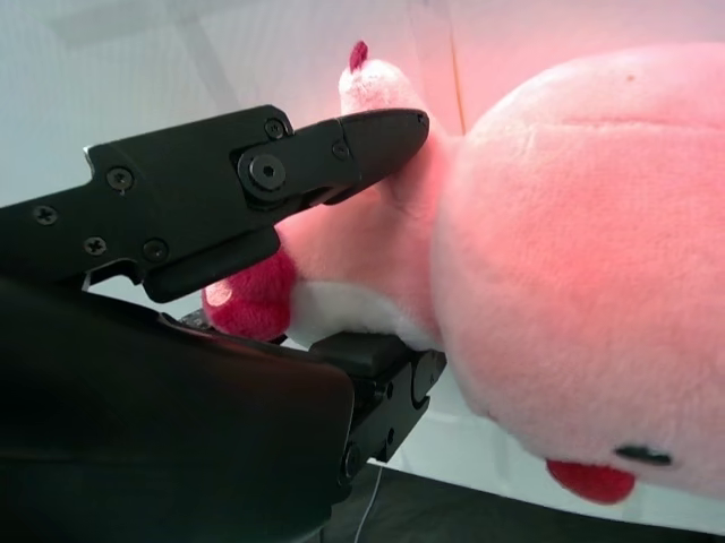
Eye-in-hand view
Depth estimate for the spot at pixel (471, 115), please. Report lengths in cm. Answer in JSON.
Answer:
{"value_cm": 14.9}
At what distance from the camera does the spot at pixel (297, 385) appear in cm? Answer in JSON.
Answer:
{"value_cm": 7.6}
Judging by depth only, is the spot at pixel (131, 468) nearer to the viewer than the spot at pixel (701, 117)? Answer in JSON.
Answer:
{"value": true}
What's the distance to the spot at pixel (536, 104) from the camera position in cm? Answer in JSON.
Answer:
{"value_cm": 9.5}
